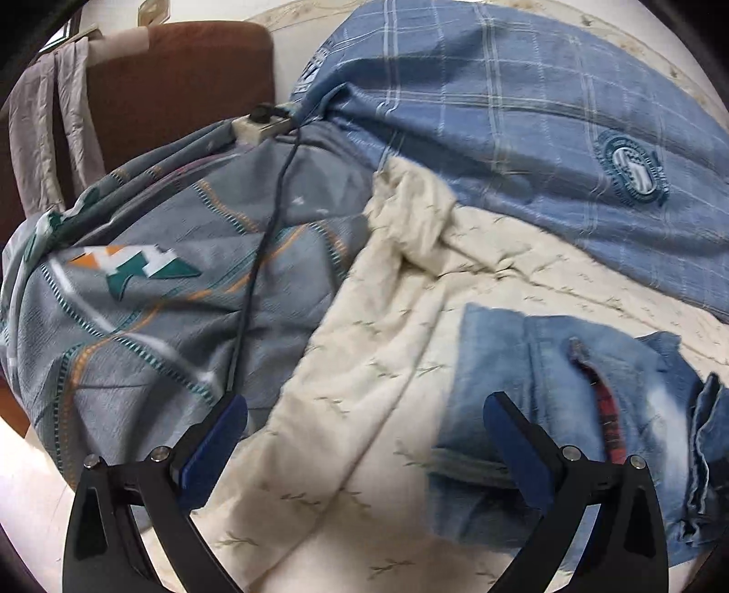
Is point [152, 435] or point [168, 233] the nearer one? The closer one is point [152, 435].
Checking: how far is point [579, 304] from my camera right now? 25.9 centimetres.
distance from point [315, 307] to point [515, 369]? About 15.6 centimetres.
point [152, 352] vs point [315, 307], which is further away Point [315, 307] sits farther back.
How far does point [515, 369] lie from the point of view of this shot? Maybe 15.6 centimetres.
